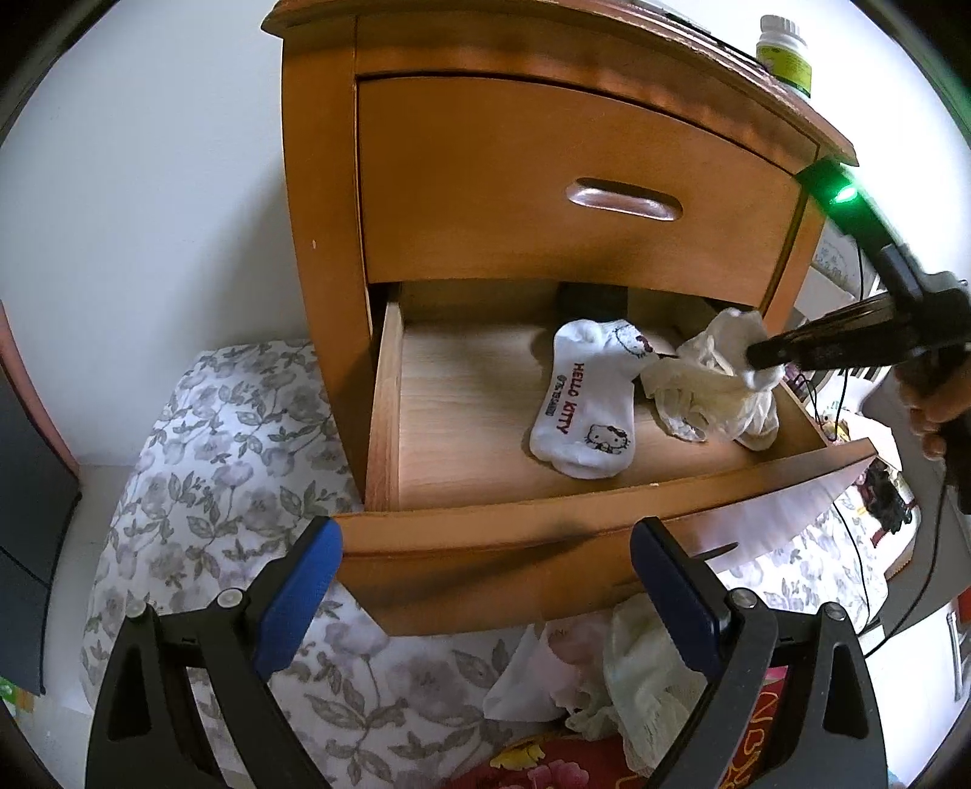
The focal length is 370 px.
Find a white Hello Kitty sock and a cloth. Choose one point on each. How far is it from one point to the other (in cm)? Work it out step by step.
White Hello Kitty sock: at (584, 423), depth ~ 29.2 cm
Cloth: at (706, 390), depth ~ 27.2 cm
Offset in the image plane ~ 10.8 cm
Depth offset = 29.2 - 27.2 = 2.0 cm
Straight-line distance = sqrt(offset in the image plane**2 + depth offset**2) = sqrt(10.8**2 + 2.0**2) = 11.0 cm
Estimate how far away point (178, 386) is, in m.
0.542
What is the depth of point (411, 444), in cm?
27.5
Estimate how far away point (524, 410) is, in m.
0.309
